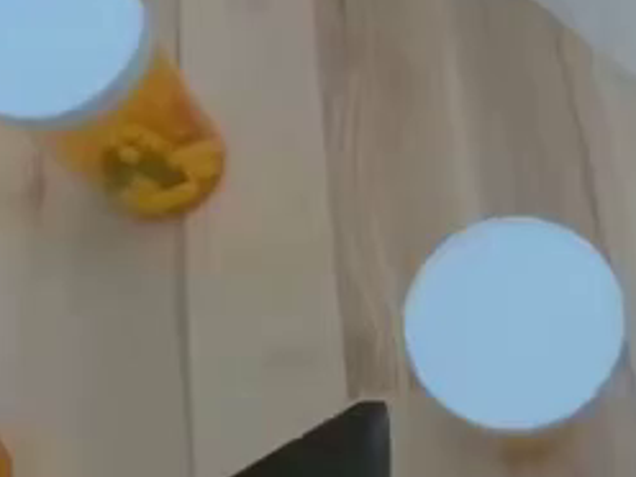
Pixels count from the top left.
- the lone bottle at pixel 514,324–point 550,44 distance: 13.1 cm.
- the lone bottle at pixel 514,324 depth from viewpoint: 16.3 cm.
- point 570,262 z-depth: 16.5 cm.
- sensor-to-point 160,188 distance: 25.6 cm.
